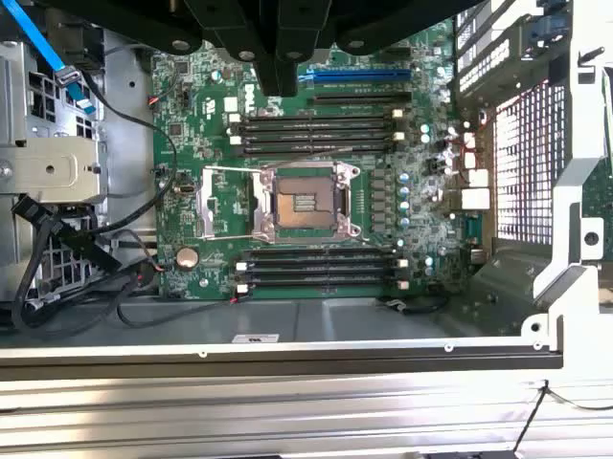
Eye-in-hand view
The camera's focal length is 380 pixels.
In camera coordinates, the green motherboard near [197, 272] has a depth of 360 millimetres.
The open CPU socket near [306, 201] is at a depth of 356 millimetres.
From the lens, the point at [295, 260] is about 359 millimetres away.
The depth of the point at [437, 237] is 359 millimetres.
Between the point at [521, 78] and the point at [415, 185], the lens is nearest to the point at [521, 78].
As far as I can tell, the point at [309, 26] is 88 millimetres from the camera.
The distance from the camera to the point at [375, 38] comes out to 99 millimetres.
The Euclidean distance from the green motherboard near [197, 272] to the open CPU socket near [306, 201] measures 124 millimetres.
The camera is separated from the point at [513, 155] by 293 millimetres.
